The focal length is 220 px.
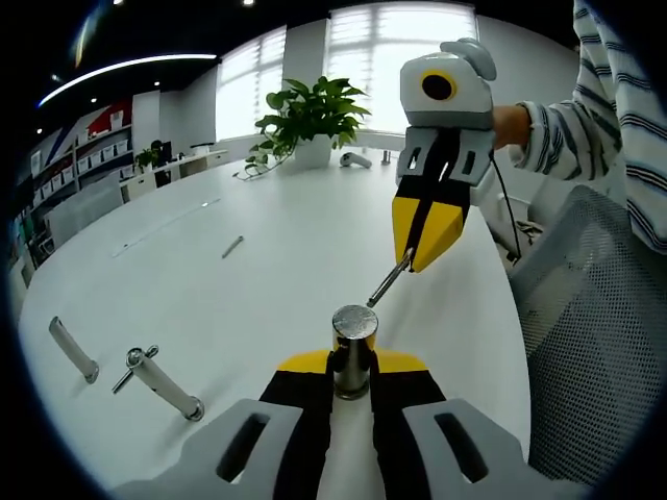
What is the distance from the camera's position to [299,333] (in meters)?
0.159

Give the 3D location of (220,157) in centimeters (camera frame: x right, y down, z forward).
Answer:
(-176.3, -134.1, 245.3)

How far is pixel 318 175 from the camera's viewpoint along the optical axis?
2.130ft

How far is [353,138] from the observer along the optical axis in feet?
2.834

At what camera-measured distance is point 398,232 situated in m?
0.142

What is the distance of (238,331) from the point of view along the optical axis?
0.153m

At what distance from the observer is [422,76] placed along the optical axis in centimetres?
11.6

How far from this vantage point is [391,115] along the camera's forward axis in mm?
1960

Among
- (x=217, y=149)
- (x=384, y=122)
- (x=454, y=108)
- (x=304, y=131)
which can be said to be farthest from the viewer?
(x=217, y=149)

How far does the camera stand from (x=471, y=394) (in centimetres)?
11.1

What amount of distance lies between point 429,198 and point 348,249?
13.8 centimetres

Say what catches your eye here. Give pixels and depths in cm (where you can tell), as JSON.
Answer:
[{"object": "mesh chair", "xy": [584, 313]}, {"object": "potted plant", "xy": [313, 120], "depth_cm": 61.4}]

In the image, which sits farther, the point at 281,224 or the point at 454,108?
the point at 281,224

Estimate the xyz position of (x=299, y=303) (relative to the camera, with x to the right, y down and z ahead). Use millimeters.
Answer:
(-43, 43, 187)

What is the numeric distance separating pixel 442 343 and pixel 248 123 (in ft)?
12.042

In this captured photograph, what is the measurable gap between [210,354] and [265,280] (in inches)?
3.82

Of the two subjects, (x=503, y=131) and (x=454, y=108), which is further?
(x=503, y=131)

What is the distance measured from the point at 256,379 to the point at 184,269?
0.182m
